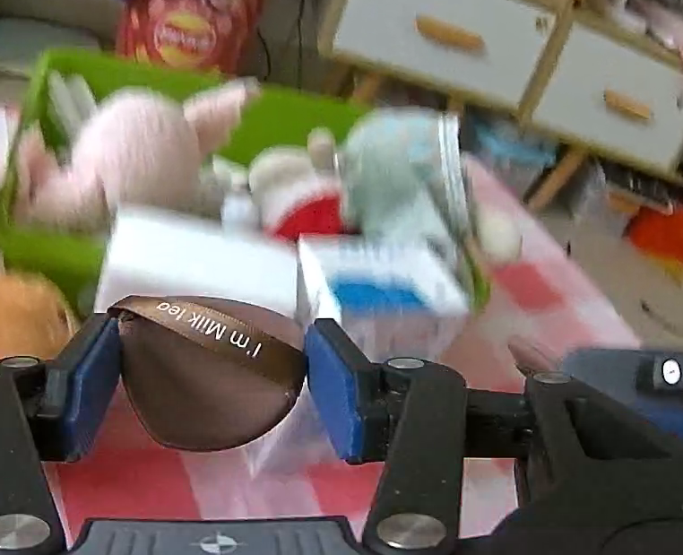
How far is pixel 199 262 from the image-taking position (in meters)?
0.232

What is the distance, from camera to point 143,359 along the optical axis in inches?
5.51

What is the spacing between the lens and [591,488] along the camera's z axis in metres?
0.073

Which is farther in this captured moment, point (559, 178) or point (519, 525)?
point (559, 178)

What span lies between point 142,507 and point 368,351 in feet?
0.367

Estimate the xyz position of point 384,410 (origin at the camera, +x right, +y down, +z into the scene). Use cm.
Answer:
(0.7, 2.1, 10.7)

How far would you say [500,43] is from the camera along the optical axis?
108.0cm

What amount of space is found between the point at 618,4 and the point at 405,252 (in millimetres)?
1212

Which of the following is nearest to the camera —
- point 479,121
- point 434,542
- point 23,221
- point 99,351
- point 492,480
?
point 434,542

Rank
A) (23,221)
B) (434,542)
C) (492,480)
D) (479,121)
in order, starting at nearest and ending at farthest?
1. (434,542)
2. (23,221)
3. (492,480)
4. (479,121)

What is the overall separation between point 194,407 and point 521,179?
1.249m

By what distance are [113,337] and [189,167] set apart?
0.194 meters

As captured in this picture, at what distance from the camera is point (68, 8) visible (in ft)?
3.997

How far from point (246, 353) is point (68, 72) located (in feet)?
1.097

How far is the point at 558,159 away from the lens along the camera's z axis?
1.306 m

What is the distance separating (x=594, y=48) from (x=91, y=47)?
0.968 meters

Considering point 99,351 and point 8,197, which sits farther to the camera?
point 8,197

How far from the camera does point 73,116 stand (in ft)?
1.239

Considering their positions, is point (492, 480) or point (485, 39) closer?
point (492, 480)

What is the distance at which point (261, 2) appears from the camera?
1102mm

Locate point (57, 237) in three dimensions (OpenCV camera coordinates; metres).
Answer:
(-0.118, -0.015, 0.263)

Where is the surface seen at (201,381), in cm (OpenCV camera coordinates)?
(-3.0, 2.3, 14.2)

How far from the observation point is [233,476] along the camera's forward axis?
0.286 metres
